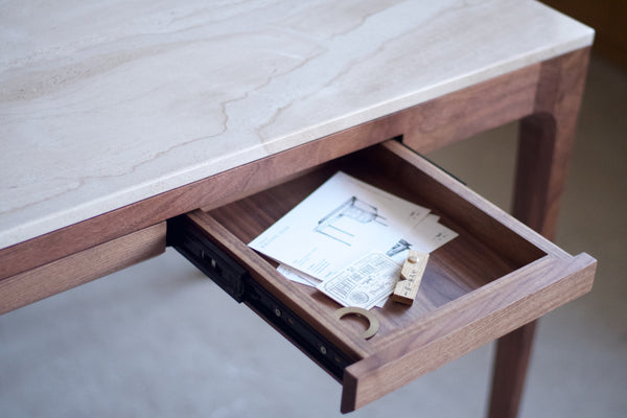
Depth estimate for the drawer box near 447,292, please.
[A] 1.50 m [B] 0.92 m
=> A
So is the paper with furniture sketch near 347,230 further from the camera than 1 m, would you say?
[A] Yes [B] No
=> A
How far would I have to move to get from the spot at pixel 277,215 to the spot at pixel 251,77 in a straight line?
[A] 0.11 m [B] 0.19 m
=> B
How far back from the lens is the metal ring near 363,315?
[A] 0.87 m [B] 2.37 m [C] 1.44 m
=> C
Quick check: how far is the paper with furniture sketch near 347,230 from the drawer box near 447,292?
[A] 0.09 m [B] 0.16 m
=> B
